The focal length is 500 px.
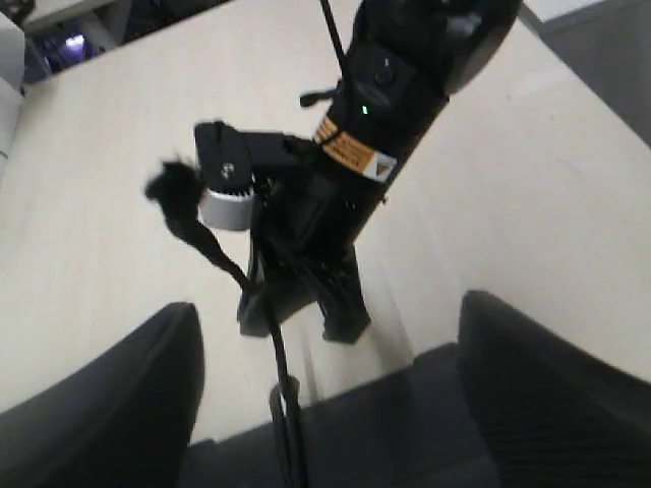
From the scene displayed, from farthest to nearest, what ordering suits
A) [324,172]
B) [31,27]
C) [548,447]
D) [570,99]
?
[31,27] → [570,99] → [324,172] → [548,447]

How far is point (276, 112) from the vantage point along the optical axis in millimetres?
637

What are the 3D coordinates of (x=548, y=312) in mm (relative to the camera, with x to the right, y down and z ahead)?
(171, 69, 383)

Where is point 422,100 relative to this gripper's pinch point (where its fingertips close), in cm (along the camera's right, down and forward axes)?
(4.9, -9.4, 13.7)

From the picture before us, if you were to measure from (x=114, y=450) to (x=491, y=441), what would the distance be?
7.1 centimetres

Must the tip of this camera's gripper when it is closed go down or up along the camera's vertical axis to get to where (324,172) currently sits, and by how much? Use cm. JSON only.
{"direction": "up", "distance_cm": 6.0}

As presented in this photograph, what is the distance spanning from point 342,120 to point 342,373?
0.217 meters

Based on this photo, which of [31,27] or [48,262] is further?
[31,27]

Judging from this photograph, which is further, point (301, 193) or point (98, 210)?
point (98, 210)

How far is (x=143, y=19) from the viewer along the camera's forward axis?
2.480 metres

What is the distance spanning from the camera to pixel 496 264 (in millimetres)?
421

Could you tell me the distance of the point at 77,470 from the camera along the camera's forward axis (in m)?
0.065

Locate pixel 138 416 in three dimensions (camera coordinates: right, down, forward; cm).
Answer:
(-3.1, 3.3, 8.5)

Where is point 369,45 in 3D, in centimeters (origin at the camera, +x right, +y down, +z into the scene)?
(2.3, -8.9, 25.4)

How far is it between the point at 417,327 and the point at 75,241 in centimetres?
43.1

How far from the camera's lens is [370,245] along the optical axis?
0.472 metres

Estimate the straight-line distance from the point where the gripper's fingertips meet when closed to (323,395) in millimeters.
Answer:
290

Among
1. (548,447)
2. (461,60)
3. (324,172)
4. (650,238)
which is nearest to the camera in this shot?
(548,447)

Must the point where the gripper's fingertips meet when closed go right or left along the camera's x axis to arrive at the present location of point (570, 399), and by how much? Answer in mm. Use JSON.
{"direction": "right", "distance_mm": 32}

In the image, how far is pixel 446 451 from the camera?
34.1cm

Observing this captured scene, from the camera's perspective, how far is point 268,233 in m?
0.305

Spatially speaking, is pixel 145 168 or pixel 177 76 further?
pixel 177 76

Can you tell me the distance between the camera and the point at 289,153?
29.5cm

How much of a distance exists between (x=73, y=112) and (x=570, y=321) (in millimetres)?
758

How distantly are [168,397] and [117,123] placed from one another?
0.719m

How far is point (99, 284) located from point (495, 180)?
0.429 metres

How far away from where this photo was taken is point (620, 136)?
457 millimetres
